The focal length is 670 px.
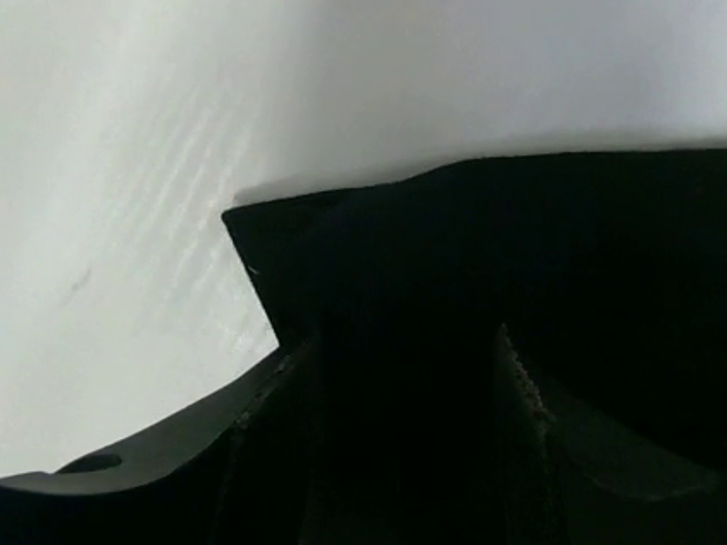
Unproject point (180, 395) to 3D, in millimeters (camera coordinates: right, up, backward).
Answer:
(-43, -29, -165)

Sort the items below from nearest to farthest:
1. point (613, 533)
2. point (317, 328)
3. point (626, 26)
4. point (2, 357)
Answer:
point (613, 533) < point (626, 26) < point (317, 328) < point (2, 357)

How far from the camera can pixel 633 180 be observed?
13.1 cm

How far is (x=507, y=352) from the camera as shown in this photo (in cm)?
12.4

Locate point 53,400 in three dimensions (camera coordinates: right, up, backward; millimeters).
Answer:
(-74, -31, -169)

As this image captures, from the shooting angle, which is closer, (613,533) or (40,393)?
(613,533)

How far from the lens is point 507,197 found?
0.135 metres

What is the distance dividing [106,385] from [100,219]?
42mm

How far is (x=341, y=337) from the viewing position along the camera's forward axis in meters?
0.147

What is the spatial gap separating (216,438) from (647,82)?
0.330ft

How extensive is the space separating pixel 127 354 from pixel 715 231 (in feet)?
0.437

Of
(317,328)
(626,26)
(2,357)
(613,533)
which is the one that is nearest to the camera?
(613,533)

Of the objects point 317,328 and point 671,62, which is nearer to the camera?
point 671,62

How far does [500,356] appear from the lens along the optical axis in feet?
0.411

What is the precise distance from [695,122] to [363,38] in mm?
67

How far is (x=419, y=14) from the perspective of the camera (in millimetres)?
126

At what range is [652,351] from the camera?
0.140m

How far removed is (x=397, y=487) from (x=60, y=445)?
0.278 feet

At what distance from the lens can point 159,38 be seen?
13.4 centimetres

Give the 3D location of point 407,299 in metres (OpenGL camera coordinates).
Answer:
(0.010, -0.006, -0.143)

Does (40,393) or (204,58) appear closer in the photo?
(204,58)

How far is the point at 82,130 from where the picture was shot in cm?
14.3
